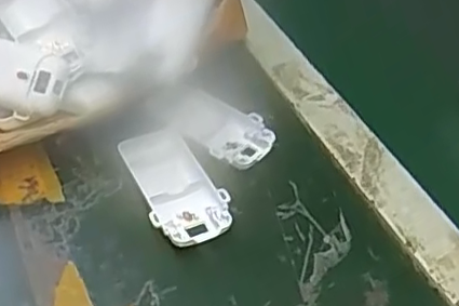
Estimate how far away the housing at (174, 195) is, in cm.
44.9
